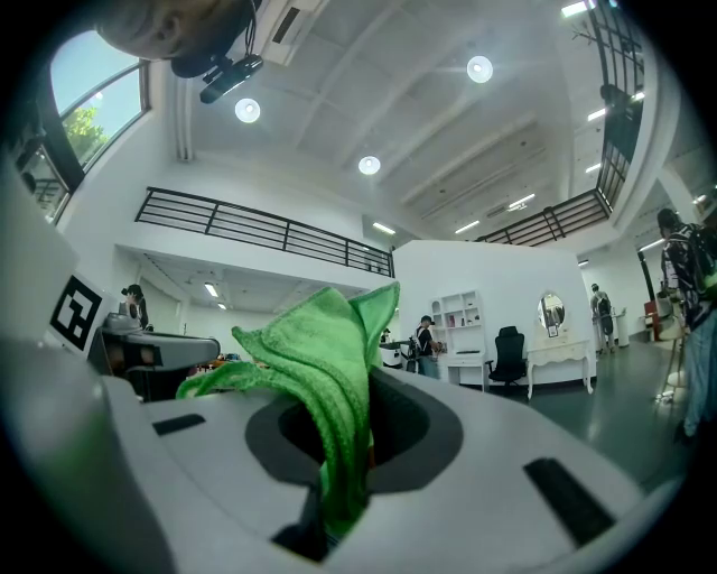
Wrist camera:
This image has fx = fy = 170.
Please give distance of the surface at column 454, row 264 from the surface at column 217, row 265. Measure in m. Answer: roughly 4.3 m
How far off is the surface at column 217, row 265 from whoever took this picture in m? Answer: roughly 2.3 m
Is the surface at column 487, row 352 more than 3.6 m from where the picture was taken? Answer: no
